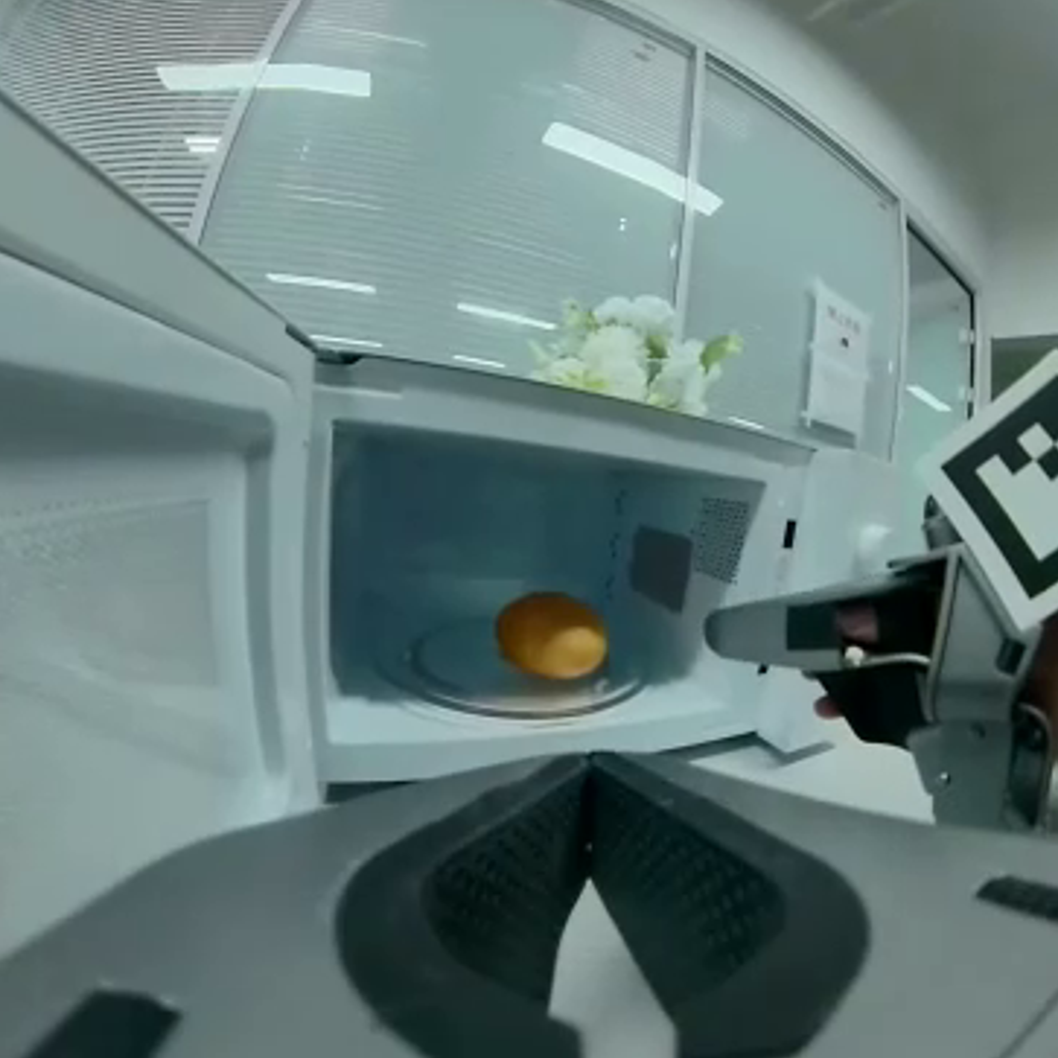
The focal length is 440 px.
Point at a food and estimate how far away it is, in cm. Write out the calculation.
Position in the image: (552, 636)
Endpoints: (496, 635), (604, 635)
Span in pixels = 604 - 496 = 108 px
Real span ≈ 8.1 cm
Depth = focal length · real span / span in pixels = 440 · 8.1 / 108 = 33.0 cm
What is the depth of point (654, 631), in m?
0.43
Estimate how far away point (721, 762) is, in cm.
32.4
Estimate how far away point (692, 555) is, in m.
0.38
